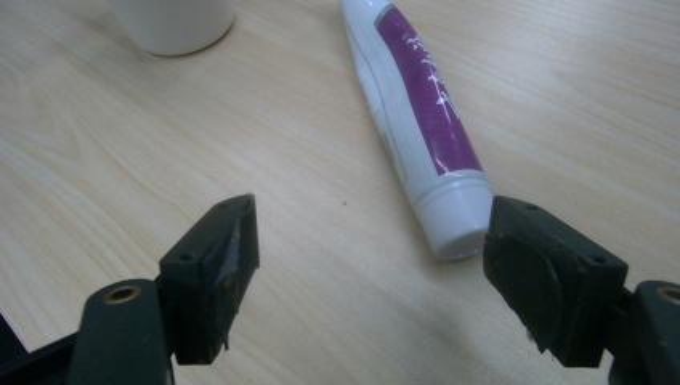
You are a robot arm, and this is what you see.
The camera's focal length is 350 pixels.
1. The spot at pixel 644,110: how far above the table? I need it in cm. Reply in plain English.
It's 0.0 cm up.
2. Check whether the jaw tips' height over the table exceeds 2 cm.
Yep.
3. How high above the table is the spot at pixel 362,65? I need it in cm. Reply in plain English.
Its height is 1.7 cm.
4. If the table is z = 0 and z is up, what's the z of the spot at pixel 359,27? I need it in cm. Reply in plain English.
Its height is 2.4 cm.
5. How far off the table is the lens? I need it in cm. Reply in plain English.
It's 13.2 cm up.
